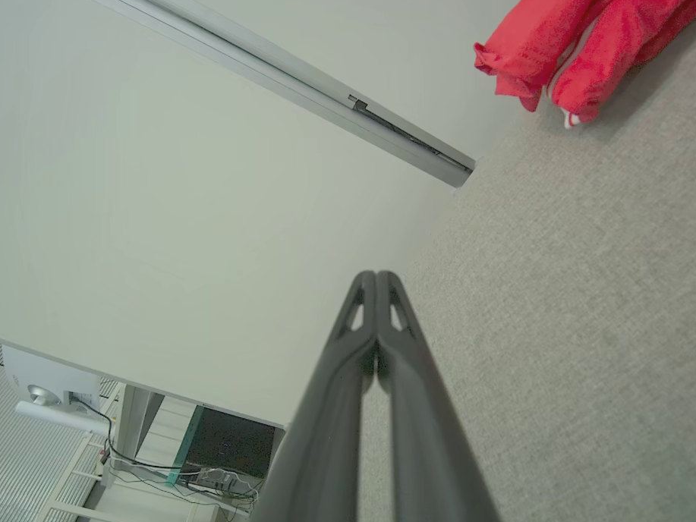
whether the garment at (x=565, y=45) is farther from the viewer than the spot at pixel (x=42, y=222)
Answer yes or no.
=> no
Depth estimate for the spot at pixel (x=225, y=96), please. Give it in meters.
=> 0.657 m from the camera.
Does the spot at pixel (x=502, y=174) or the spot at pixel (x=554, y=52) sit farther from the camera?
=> The spot at pixel (x=502, y=174) is further away.
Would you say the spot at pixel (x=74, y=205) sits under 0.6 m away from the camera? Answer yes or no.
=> no
